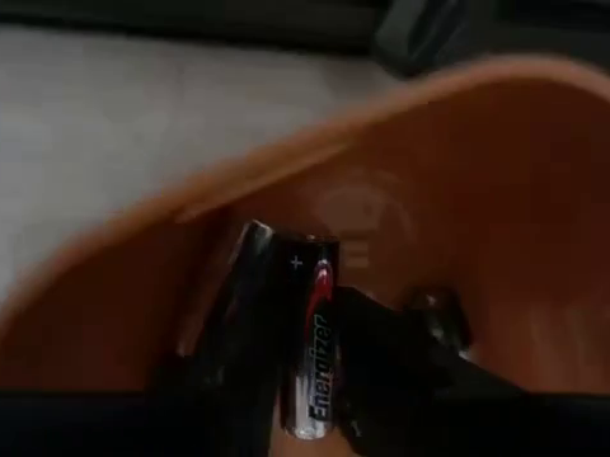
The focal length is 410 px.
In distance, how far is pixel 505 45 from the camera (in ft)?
0.32

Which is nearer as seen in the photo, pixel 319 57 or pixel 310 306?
pixel 310 306

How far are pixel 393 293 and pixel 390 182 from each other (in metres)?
0.03

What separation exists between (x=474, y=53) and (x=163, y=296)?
3.64 inches

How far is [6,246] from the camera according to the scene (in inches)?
3.93

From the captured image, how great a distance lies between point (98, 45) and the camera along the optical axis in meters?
0.10

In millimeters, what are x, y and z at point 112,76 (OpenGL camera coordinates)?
(-49, 39, -101)

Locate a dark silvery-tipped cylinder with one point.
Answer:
(245, 286)

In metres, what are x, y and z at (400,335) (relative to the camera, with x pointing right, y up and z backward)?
(0.017, -0.019, -0.076)

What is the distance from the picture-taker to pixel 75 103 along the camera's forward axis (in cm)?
9.9

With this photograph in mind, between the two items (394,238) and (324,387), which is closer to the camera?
(324,387)

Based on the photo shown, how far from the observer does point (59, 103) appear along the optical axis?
99mm

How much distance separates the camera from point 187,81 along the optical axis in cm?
10.5

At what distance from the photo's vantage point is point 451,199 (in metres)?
0.10

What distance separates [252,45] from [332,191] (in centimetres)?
4.4

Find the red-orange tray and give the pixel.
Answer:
(494, 191)

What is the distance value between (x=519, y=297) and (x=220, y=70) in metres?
0.09

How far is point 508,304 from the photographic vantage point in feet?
0.35
